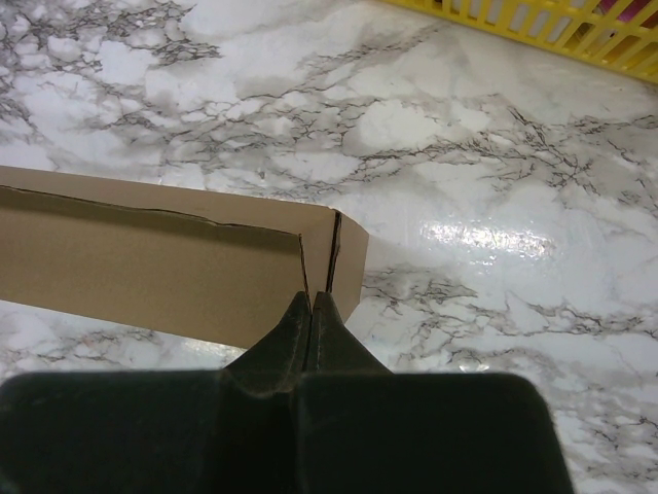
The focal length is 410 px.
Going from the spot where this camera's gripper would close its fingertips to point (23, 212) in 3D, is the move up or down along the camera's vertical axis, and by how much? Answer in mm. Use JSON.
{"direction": "up", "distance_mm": 36}

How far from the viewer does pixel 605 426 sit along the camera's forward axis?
12.14 inches

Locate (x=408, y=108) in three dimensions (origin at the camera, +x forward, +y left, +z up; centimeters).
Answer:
(34.0, -6.5, 11.8)

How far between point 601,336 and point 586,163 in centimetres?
13.6

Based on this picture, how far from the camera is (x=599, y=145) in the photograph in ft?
1.035

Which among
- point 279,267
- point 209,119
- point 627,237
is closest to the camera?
point 279,267

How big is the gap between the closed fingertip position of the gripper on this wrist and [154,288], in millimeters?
76

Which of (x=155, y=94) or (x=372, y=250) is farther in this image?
(x=155, y=94)

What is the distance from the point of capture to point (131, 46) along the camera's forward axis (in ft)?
1.256

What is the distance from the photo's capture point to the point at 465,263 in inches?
12.94

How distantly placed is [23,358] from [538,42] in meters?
0.538

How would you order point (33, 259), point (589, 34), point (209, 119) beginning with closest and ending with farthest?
1. point (33, 259)
2. point (589, 34)
3. point (209, 119)

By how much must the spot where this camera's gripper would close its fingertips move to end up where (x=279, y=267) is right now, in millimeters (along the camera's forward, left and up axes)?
(8, 14, 13)

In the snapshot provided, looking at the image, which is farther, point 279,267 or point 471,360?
point 471,360

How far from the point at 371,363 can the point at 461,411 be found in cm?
5.3

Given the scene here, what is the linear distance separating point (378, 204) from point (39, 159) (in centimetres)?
33.7

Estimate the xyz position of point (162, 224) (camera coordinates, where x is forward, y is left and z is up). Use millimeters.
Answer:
(165, 69, 10)

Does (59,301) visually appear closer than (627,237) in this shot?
Yes

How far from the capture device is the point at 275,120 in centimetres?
35.8

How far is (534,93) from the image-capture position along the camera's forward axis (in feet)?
1.064

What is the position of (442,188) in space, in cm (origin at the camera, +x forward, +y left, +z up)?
(33.3, -9.2, 5.0)

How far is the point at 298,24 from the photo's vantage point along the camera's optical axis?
1.173 feet

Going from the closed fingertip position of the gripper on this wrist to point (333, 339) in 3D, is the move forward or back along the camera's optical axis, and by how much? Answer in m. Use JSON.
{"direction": "back", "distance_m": 0.050}

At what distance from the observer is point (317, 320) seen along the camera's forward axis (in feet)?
0.374

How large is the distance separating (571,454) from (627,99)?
0.281 meters

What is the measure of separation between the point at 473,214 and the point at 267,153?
7.23 inches

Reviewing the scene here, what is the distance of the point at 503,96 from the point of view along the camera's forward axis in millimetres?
328
